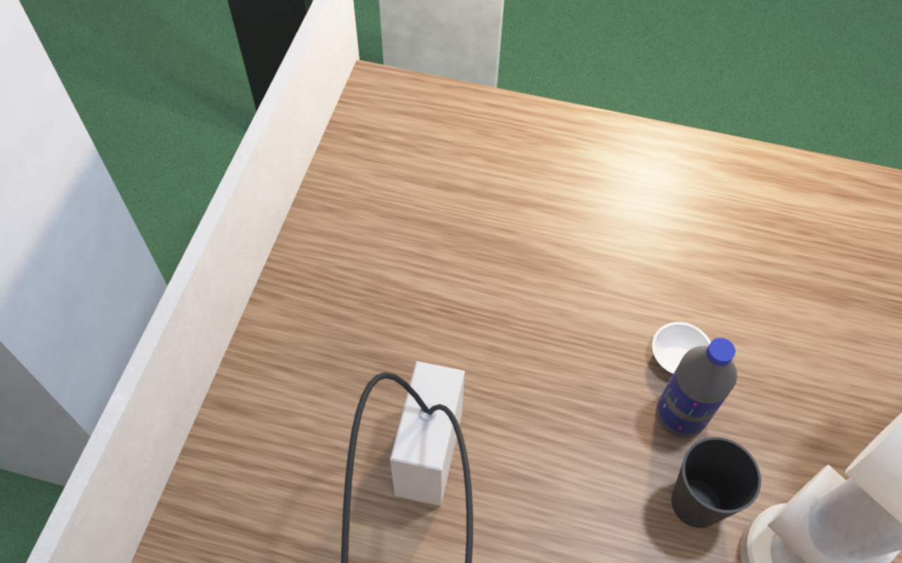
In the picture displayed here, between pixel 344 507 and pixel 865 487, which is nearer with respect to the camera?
pixel 865 487

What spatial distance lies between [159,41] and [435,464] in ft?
6.916

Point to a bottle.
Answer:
(697,388)

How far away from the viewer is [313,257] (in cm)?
125.2

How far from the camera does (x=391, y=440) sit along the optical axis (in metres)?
1.107

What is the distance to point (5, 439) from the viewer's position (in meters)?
1.658

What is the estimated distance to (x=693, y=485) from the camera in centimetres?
107.7

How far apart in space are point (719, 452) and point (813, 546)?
16.0cm

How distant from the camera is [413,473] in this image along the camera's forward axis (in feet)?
3.213

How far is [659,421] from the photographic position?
1.124 meters

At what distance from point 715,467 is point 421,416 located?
0.371m

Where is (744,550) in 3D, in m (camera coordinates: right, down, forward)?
(0.350, 0.321, 1.021)

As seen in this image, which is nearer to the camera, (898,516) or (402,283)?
(898,516)

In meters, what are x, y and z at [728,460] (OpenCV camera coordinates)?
(0.331, 0.214, 1.022)

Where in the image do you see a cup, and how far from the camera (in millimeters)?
[714, 482], 1066 millimeters

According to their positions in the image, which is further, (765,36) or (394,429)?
(765,36)

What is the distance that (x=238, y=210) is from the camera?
1101mm

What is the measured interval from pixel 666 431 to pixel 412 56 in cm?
138.8

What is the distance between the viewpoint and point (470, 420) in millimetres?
1123
